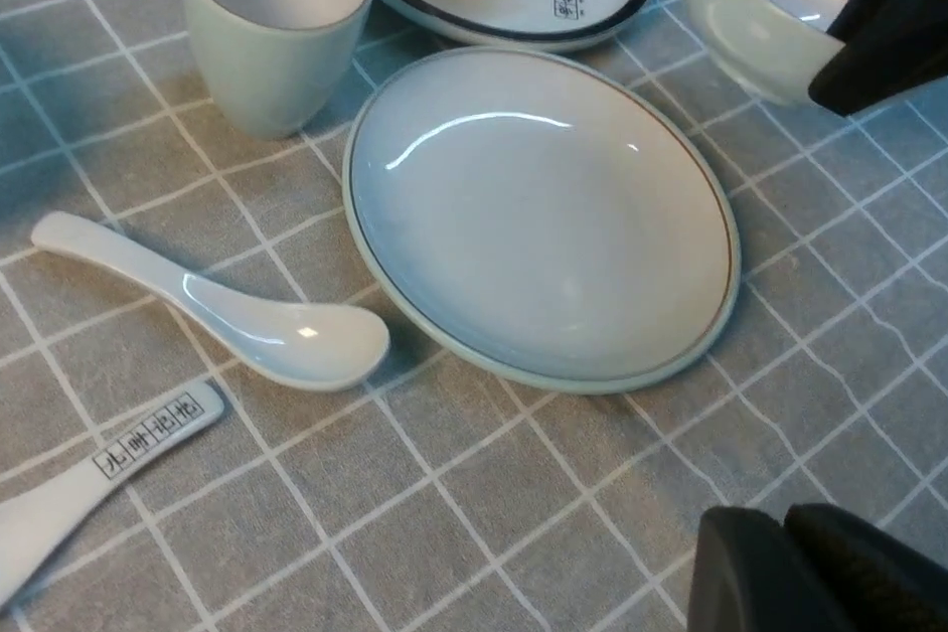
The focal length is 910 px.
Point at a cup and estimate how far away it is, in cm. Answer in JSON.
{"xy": [257, 32], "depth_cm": 33.6}
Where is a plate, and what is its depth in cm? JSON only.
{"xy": [542, 225], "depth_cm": 41.5}
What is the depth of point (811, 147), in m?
0.499
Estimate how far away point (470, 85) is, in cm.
43.6
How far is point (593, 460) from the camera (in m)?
0.366
